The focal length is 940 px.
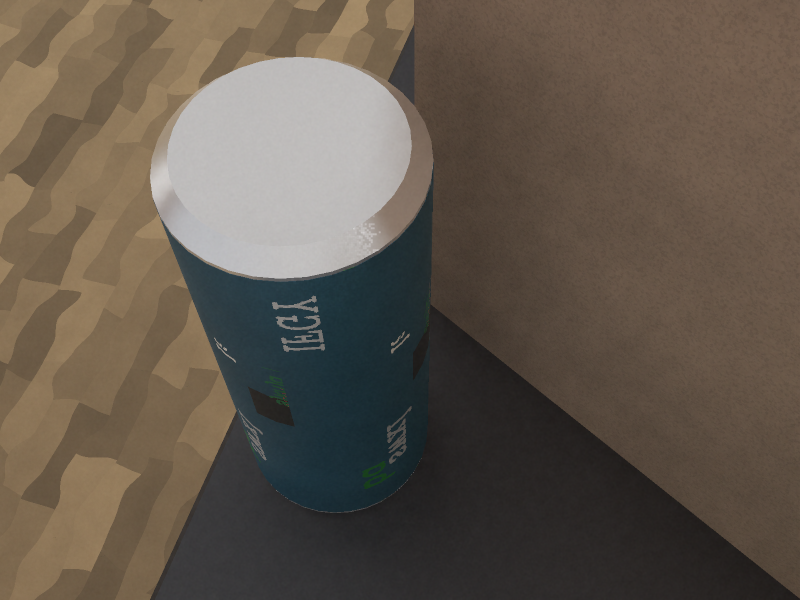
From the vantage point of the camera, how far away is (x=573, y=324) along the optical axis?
0.251 m

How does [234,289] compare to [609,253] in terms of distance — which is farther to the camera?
[609,253]

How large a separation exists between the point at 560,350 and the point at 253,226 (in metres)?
0.128

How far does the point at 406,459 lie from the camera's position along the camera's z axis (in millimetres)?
260

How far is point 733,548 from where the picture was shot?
268 millimetres

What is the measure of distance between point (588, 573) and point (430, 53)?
0.149m

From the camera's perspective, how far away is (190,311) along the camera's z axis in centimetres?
104.7

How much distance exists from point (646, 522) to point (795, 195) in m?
0.135

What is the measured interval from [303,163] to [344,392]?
5.6 cm

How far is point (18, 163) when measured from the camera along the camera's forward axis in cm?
116.1

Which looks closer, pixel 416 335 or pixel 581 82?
pixel 581 82

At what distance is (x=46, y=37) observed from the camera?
50.14 inches

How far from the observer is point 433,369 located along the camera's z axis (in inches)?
11.75

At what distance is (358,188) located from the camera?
0.550 ft

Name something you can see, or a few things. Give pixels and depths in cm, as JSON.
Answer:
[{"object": "can", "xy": [309, 267], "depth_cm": 16.3}]

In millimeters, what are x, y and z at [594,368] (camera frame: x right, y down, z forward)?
(54, 19, 259)

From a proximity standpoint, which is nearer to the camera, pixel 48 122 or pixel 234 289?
pixel 234 289

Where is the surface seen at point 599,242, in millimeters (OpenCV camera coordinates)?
(46, -13, 218)
